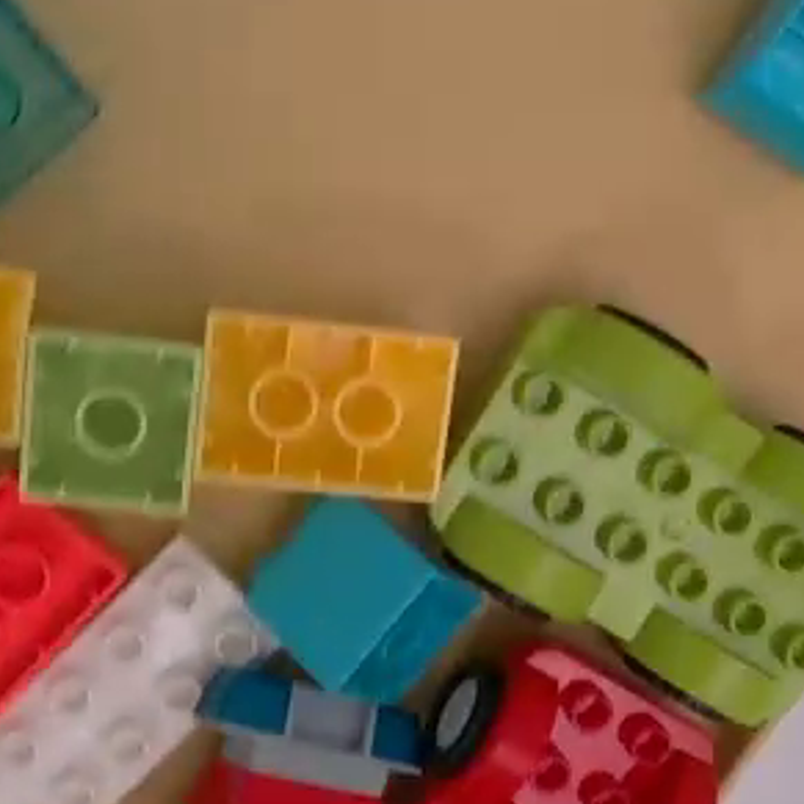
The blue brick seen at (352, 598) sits 21.7 cm from the camera.
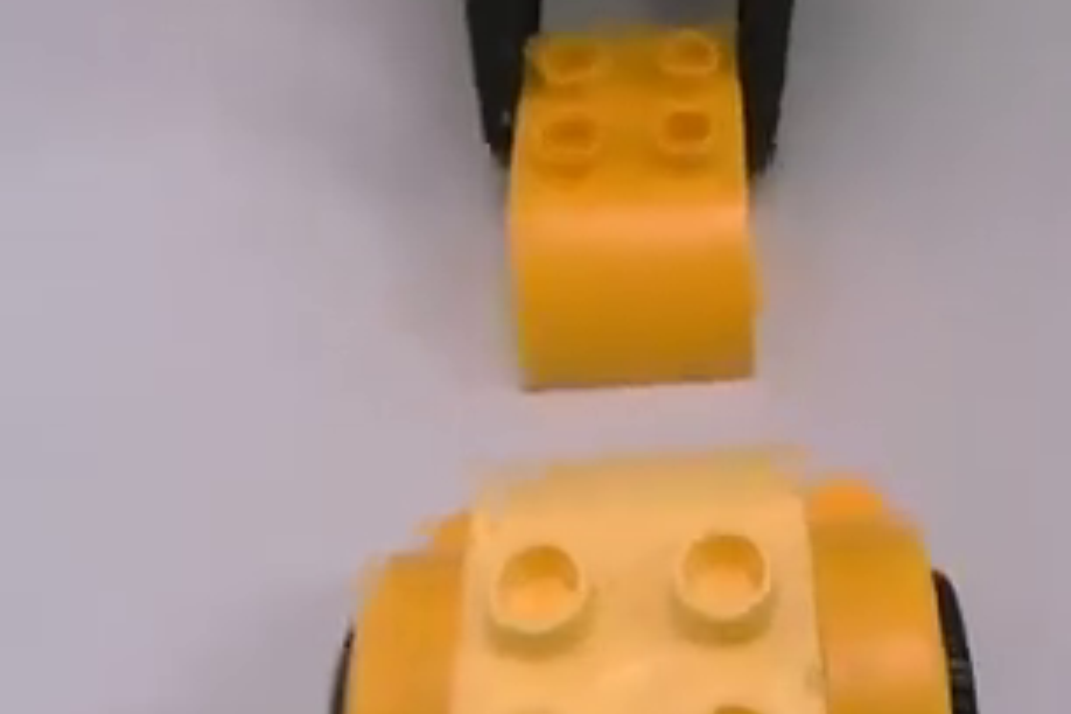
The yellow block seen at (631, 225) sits 17.8 cm from the camera.
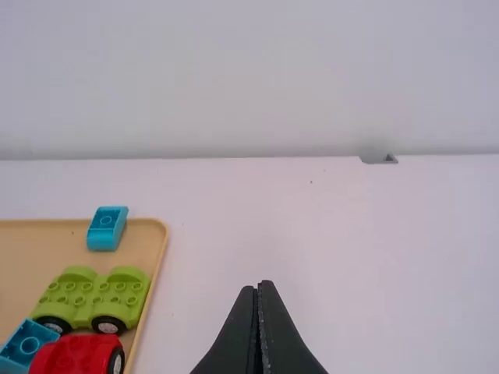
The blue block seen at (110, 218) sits 36.6 cm from the camera.
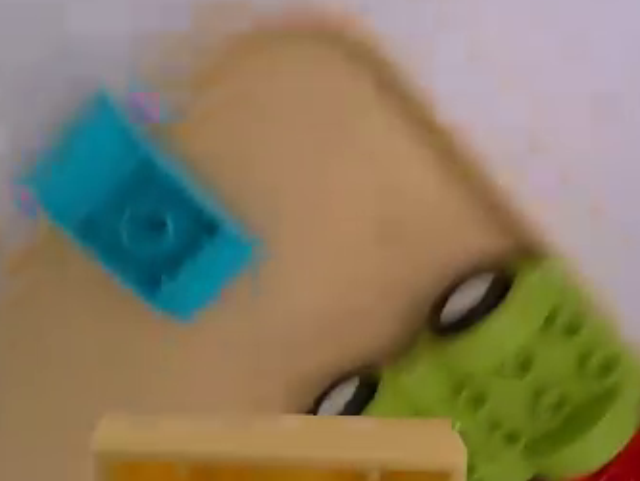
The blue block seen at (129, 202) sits 18.9 cm from the camera.
